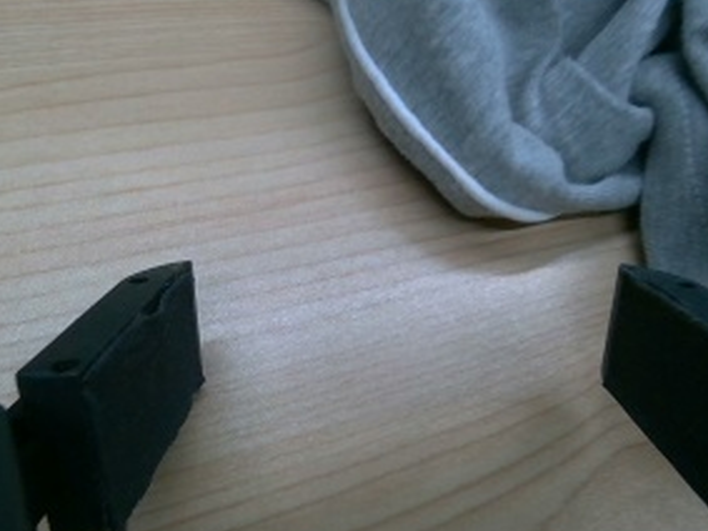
The grey cloth at (621, 101) and the spot at (374, 151) sit about 2 in from each other.
Relative to the camera, the grey cloth at (621, 101) sits at a depth of 5 in.
Taking depth into account, the spot at (446, 126) and the spot at (146, 422) are 3 in apart.
The range from the camera to the spot at (579, 321) is 5 in.
Measured from the camera, the spot at (146, 422) is 3 in away.
